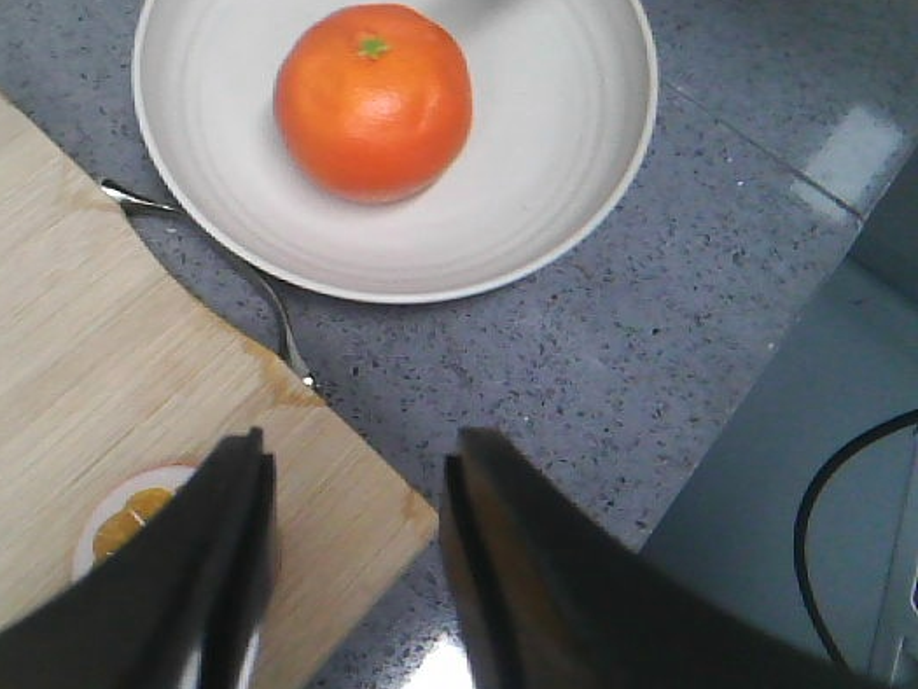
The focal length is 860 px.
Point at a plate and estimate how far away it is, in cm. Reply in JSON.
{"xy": [546, 20], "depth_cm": 38.4}
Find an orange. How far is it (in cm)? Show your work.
Pixel: (371, 93)
Edge pixels: (306, 171), (445, 31)
Apparent size = sqrt((445 - 306)^2 + (171 - 31)^2) = 197 px
Actual size ≈ 7.0 cm
Depth = focal length * actual size / apparent size = 860 * 7.0 / 197 = 30.6 cm
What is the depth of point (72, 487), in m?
0.266
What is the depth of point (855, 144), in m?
0.372
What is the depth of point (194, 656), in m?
0.078
